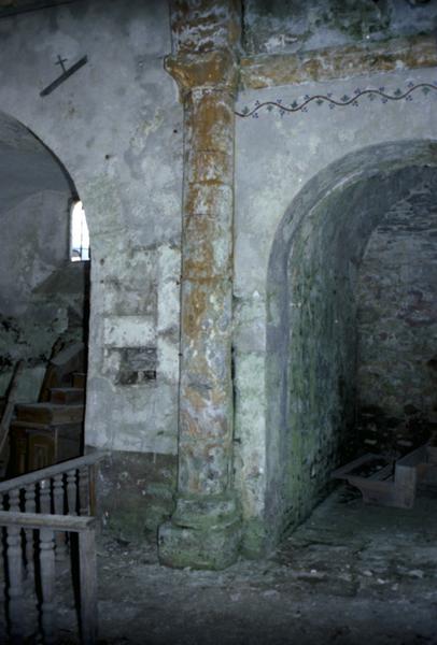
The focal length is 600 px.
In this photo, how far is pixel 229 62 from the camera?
436 cm

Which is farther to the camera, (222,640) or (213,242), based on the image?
(213,242)

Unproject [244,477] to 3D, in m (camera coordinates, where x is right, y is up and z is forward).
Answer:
(0.20, -1.16, 4.44)

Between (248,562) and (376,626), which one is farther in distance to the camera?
(248,562)

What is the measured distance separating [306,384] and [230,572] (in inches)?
74.0

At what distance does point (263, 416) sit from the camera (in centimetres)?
441

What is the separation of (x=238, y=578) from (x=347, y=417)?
3.42 m

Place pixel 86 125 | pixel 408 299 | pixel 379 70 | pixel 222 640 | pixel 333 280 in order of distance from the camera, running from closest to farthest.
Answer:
pixel 222 640 → pixel 379 70 → pixel 86 125 → pixel 333 280 → pixel 408 299

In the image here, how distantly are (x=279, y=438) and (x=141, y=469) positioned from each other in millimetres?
1103

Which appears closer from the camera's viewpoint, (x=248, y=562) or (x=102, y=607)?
(x=102, y=607)

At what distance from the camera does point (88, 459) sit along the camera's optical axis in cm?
455

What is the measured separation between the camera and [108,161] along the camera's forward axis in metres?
4.82

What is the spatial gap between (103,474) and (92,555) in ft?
5.60

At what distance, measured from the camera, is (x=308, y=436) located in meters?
5.52

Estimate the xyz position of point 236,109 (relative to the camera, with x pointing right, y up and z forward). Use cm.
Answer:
(13, 161, 451)

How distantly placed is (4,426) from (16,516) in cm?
404

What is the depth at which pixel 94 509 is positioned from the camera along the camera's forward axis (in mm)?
4758

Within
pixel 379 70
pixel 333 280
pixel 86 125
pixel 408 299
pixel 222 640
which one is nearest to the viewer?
pixel 222 640

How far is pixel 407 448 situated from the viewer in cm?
756

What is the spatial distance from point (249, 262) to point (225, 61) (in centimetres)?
147

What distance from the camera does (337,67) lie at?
4.25 meters

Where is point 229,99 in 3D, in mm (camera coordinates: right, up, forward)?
(84, 1656, 4430)

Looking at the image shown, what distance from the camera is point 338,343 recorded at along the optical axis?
6750 millimetres
